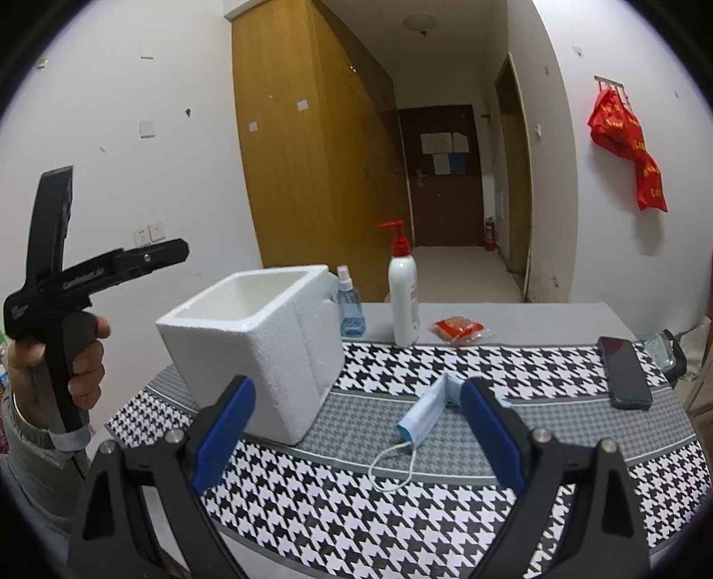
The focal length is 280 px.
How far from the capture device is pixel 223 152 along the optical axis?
1.297 metres

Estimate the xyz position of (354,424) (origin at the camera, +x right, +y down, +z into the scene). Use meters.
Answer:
(-0.004, 0.147, 0.309)

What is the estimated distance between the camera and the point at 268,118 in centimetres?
128.5

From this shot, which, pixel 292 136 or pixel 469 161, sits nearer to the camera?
pixel 292 136

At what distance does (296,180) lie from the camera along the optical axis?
4.674ft

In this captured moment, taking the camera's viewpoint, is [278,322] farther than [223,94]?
No

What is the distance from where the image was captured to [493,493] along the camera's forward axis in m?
0.188

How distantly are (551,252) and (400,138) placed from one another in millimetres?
2782

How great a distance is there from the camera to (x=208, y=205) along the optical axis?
4.173ft

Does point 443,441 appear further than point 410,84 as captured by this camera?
No

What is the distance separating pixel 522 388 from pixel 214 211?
1.565m

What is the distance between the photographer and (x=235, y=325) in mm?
228

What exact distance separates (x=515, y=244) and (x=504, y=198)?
55.3 centimetres

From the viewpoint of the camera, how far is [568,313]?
1.416 ft

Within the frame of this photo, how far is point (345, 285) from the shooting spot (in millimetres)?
466

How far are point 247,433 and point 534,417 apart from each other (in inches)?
14.15

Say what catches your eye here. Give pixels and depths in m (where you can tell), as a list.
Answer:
- small blue spray bottle [350,307]: 0.482 m
- red packet [459,329]: 0.422 m
- white pump bottle [403,303]: 0.406 m
- folded blue face mask [424,410]: 0.265 m
- black phone [623,372]

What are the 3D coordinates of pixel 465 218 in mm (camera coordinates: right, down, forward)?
(1512, -1177, 3482)
